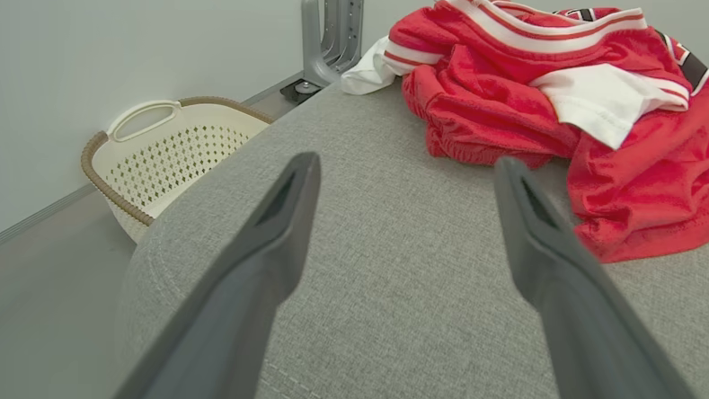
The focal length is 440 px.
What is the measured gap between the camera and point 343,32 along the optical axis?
93.4 cm

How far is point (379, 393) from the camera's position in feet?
0.65

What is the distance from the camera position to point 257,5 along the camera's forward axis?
0.75m

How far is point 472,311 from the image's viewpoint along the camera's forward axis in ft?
0.70

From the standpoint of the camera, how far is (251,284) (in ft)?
0.25

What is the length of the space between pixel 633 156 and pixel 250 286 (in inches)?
8.98

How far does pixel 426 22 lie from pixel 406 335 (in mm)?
196

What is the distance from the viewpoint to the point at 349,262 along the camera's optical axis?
233 mm

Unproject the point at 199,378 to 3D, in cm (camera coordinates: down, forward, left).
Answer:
(2.5, 6.6, 2.1)

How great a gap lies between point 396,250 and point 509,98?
11.0 cm

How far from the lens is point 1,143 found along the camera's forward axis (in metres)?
0.54

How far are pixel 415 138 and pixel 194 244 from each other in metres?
0.15

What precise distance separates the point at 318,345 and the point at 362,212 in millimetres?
76

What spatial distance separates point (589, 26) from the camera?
247 mm

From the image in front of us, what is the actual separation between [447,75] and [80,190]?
1.965 feet

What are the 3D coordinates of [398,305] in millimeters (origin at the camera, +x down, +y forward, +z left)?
(51, 218, -21)

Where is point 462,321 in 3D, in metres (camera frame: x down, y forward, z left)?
(0.057, 0.211, -0.051)

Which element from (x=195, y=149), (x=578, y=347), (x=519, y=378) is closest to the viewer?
(x=578, y=347)

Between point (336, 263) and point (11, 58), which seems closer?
point (336, 263)

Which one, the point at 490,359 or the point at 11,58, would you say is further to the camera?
the point at 11,58

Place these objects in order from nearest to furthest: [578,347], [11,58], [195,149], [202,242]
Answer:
[578,347], [202,242], [11,58], [195,149]

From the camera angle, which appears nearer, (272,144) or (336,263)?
(336,263)

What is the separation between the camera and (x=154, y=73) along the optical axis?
65.6cm
